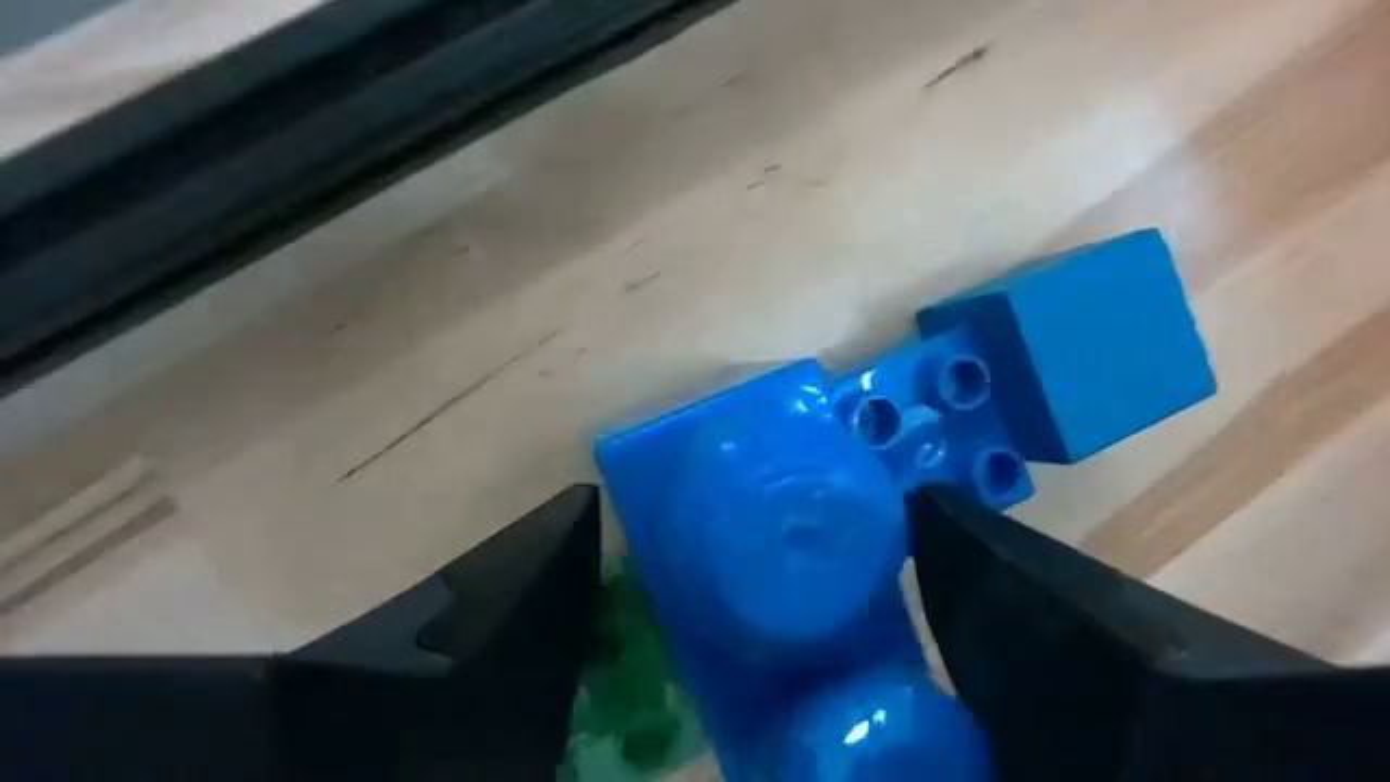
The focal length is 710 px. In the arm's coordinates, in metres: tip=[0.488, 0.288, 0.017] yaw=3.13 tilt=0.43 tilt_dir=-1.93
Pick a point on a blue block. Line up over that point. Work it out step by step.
Blue block: pixel (1082, 326)
Spot straight below the gripper: (764, 520)
Gap right in the picture ≈ 0.049 m
Gap up in the picture ≈ 0.030 m
Picture right, in the arm's axes = (cos(yaw), sin(yaw)) = (cos(3.13), sin(3.13)) = (-1.000, 0.012)
Picture up, in the arm's axes = (-sin(yaw), cos(yaw)) = (-0.012, -1.000)
Move = gap right × picture right + gap up × picture up = 0.049 × (-1.000, 0.012) + 0.030 × (-0.012, -1.000) = (-0.049, -0.029) m
Target = tip + move = (0.488, 0.288) + (-0.049, -0.029) = (0.439, 0.259) m
Length of the move = √((-0.049)² + (-0.029)²) = 0.057 m
Lined up before the move (within 0.02 m)? 0.057 ≥ 0.02, so no
